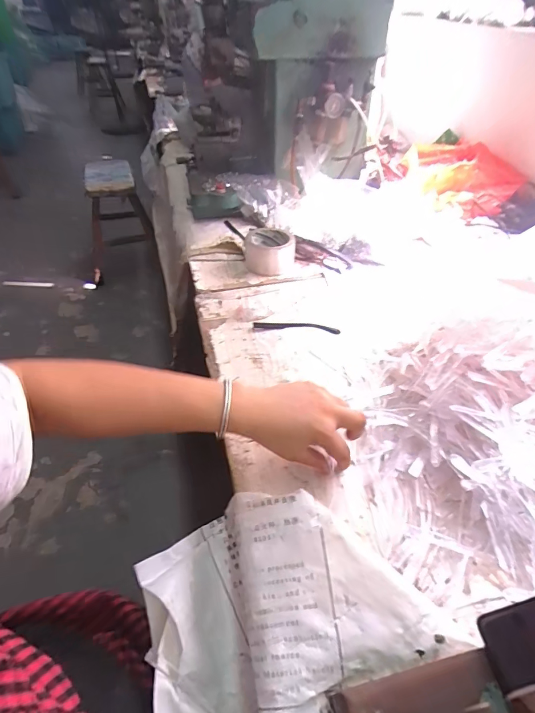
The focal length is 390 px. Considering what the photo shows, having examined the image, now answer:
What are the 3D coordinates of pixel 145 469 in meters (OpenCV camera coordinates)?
(-0.492, 0.456, 1.564)

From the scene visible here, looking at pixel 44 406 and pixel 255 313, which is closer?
pixel 44 406

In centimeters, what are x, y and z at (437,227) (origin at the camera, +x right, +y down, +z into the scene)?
(41.0, -31.1, 93.1)

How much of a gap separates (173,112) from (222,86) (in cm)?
84.7

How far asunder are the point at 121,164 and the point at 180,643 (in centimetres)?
246.4

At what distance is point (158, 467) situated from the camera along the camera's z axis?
1.571m

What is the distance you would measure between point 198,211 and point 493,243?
0.733 meters

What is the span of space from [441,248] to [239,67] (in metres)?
0.640

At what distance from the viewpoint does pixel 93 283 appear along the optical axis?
2492 millimetres

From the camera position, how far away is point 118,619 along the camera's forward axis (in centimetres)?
44.0

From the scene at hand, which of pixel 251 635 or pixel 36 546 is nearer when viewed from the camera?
pixel 251 635

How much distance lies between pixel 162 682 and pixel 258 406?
26.5 centimetres

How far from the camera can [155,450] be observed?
1616 mm

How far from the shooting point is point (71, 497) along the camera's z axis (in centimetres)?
143.5

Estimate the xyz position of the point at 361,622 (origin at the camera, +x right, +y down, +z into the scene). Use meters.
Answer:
(0.084, 0.236, 0.343)

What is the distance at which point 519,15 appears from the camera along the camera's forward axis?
1.258 m

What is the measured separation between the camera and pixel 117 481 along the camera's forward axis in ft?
4.979

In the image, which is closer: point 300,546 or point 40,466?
point 300,546

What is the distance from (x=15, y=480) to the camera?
296mm

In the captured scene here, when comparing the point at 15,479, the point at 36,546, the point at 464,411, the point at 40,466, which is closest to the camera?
the point at 15,479

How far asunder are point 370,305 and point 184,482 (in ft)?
3.641

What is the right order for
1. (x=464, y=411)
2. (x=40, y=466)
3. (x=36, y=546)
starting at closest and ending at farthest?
1. (x=464, y=411)
2. (x=36, y=546)
3. (x=40, y=466)

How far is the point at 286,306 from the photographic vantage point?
0.725 m
